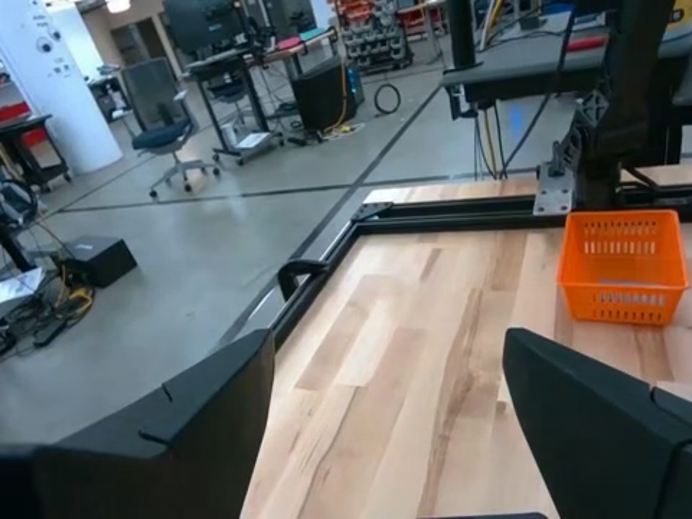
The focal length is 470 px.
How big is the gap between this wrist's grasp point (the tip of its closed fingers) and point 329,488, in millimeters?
343

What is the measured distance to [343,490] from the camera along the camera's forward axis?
0.395 m

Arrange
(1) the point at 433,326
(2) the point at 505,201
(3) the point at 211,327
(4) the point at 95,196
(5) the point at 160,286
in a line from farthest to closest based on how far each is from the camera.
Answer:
(4) the point at 95,196 > (5) the point at 160,286 > (3) the point at 211,327 > (2) the point at 505,201 > (1) the point at 433,326

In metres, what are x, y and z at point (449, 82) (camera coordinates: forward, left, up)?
(1.017, -0.225, 0.385)

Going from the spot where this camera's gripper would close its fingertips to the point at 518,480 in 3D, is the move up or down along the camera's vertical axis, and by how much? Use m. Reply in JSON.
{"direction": "down", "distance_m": 0.153}

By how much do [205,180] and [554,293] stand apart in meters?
4.569

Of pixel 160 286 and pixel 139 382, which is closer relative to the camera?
pixel 139 382

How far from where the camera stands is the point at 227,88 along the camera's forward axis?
16.121 ft

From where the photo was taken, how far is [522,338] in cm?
9.8

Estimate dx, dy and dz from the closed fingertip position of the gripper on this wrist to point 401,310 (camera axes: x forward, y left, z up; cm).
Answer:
(48.3, -5.9, -4.5)

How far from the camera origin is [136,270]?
329.9 centimetres

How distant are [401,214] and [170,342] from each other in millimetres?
1925

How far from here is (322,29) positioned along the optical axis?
516.1cm

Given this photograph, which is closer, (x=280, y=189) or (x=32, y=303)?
(x=32, y=303)

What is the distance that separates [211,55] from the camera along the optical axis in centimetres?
446.8

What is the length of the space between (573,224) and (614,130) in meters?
0.118

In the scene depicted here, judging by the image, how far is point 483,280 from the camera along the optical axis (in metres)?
0.601

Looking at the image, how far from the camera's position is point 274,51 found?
4.621 metres

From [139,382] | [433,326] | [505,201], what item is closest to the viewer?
[433,326]

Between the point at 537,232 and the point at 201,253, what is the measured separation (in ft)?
9.426

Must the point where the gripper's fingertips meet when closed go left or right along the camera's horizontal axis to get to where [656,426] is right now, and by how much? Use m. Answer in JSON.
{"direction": "right", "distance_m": 0.031}

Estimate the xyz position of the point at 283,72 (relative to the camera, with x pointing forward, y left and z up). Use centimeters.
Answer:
(553.3, 74.2, 220.6)

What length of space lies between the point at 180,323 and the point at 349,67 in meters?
3.620

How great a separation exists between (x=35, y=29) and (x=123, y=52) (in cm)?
92.3

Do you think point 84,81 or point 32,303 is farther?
point 84,81

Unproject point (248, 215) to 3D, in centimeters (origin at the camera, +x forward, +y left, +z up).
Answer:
(362.0, 75.2, 33.9)

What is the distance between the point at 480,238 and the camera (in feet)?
2.266
